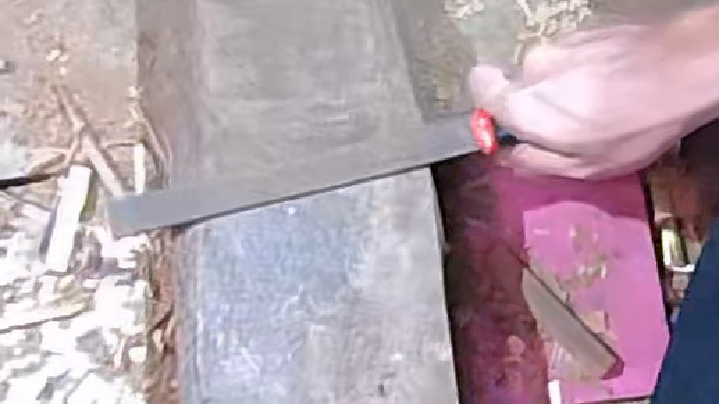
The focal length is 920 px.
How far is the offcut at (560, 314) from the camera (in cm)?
54.8
